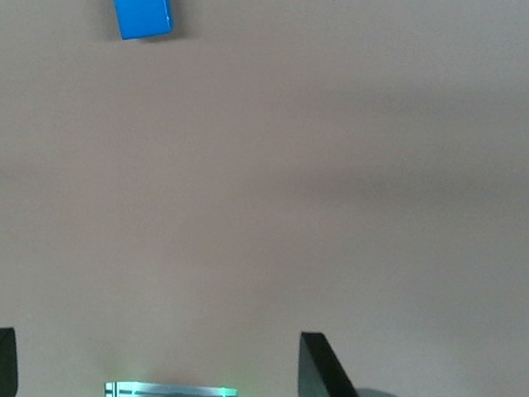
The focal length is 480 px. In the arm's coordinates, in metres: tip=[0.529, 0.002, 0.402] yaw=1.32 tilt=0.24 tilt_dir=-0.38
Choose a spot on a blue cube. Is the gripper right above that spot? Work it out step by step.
Blue cube: at (140, 3)
Spot straight below the gripper: (191, 96)
Gap right in the picture ≈ -0.048 m
Gap up in the picture ≈ 0.102 m
Picture right, in the arm's axes = (cos(yaw), sin(yaw)) = (cos(1.32), sin(1.32)) = (0.248, 0.969)
Picture up, in the arm's axes = (-sin(yaw), cos(yaw)) = (-0.969, 0.248)
Move = gap right × picture right + gap up × picture up = -0.048 × (0.248, 0.969) + 0.102 × (-0.969, 0.248) = (-0.111, -0.021) m
Target = tip + move = (0.529, 0.002) + (-0.111, -0.021) = (0.418, -0.019) m
Length of the move = √((-0.111)² + (-0.021)²) = 0.113 m
Lined up (within 0.02 m)? 0.113 ≥ 0.02, so no
